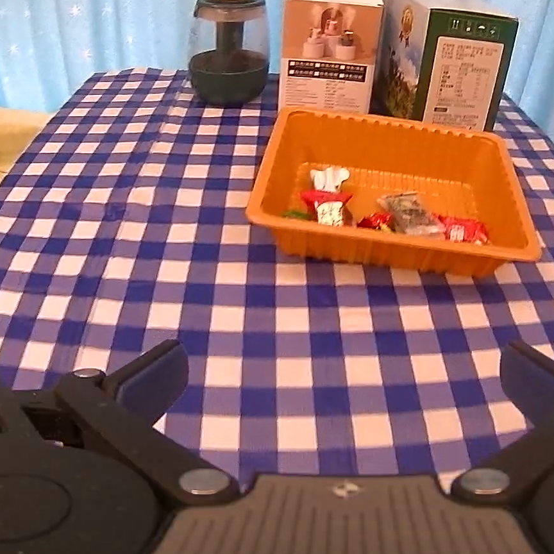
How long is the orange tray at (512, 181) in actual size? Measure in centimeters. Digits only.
27.7
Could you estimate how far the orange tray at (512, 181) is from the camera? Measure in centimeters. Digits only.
50.3
